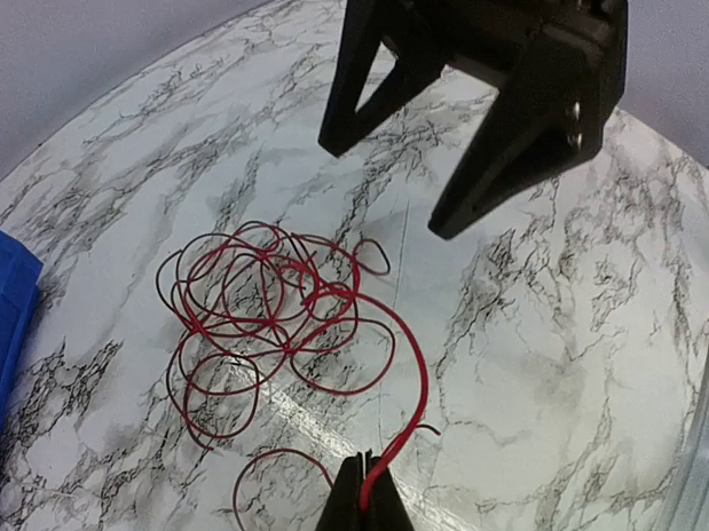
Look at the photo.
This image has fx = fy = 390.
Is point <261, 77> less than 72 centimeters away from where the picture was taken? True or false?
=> True
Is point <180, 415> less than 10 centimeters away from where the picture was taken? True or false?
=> False
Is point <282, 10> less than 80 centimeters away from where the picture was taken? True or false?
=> True
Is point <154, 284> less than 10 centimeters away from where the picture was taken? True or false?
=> False
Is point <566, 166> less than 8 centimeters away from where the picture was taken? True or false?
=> False
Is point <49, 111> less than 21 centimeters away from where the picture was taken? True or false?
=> False
